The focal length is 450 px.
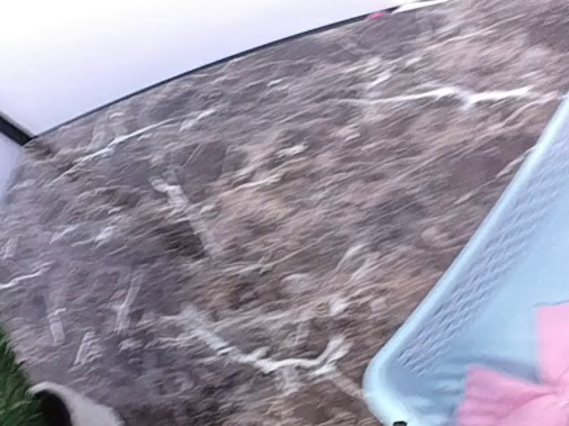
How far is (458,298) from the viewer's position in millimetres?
231

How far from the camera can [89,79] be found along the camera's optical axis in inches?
26.72

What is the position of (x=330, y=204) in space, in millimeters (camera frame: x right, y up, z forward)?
(39, 7, 379)

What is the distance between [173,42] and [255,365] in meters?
0.459

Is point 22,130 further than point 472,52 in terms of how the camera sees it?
Yes

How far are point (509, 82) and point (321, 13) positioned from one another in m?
0.260

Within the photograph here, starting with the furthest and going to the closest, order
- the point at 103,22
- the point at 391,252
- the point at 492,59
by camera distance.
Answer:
the point at 103,22, the point at 492,59, the point at 391,252

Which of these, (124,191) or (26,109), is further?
(26,109)

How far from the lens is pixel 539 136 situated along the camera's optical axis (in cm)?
31.0

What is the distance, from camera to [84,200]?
58.4 cm

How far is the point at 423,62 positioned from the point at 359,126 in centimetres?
9.2

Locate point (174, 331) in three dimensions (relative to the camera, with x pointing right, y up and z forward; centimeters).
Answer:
(-10.0, -10.9, 39.5)

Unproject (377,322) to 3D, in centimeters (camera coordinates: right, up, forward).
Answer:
(6.7, -7.7, 31.0)

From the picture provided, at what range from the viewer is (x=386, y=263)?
0.329 metres

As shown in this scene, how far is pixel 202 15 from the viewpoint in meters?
0.539

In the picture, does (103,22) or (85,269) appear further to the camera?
(103,22)

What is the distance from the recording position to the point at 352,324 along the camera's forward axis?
318 mm

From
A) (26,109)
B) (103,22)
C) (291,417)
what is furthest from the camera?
(26,109)

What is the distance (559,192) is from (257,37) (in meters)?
0.432

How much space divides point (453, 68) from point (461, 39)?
0.129 feet

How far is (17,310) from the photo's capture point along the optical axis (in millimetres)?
550

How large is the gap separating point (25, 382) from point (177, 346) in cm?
16.1

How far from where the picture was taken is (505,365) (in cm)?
24.9
